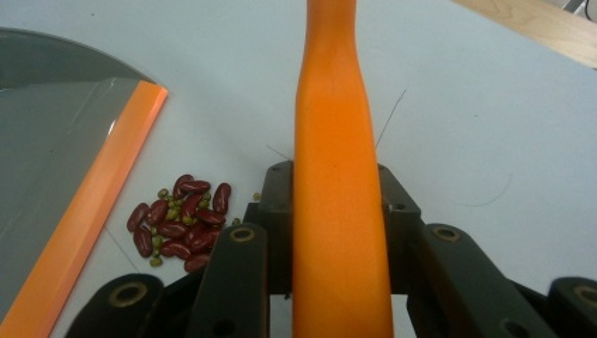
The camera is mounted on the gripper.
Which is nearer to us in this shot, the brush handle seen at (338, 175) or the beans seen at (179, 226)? The brush handle.
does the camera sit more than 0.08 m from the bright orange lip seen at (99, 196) Yep.
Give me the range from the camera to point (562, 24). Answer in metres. 0.269 m.
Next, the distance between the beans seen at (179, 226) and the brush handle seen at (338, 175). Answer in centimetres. 9.6 cm.
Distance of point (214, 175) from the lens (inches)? 6.5 in.
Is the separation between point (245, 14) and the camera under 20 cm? Nope.
